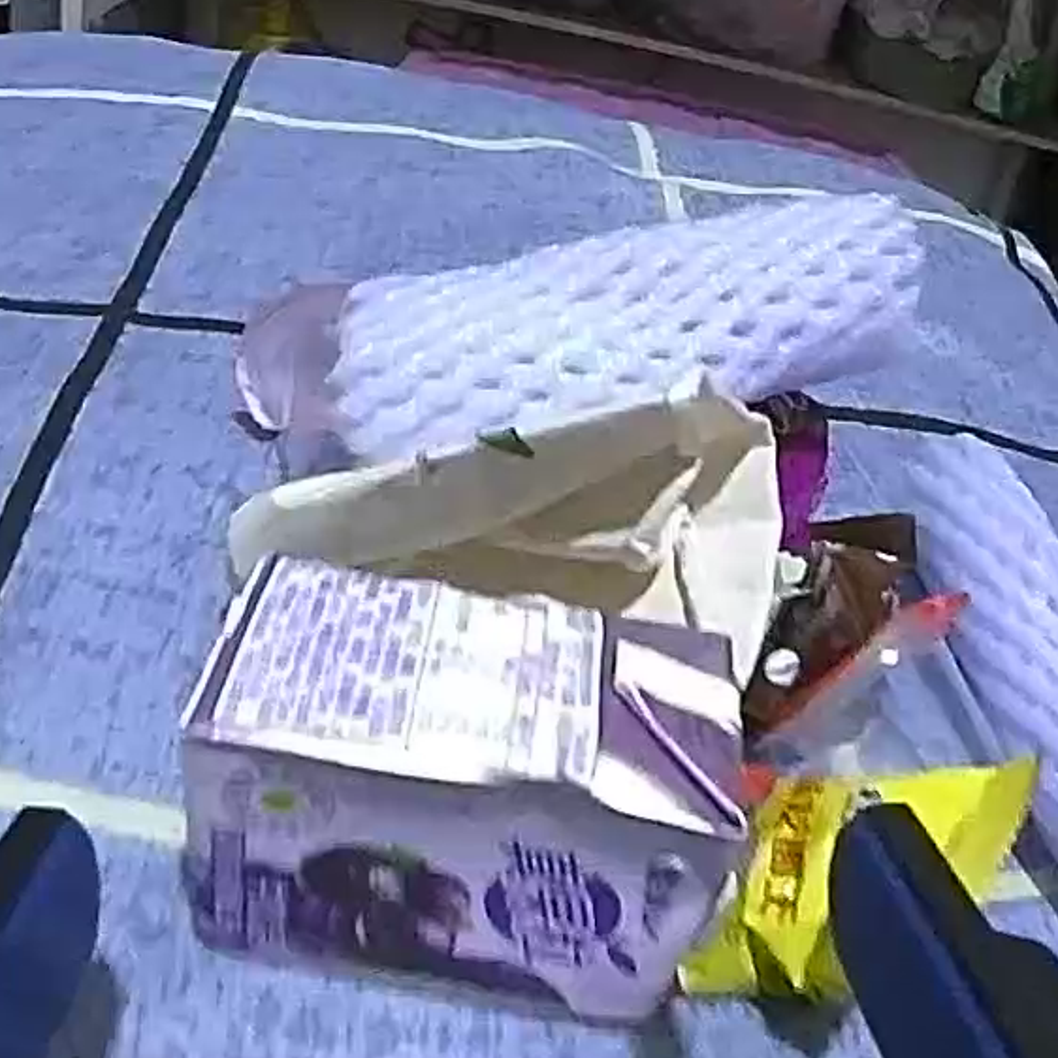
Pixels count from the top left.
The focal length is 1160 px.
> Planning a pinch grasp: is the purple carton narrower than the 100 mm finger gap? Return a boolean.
True
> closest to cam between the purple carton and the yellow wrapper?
The purple carton.
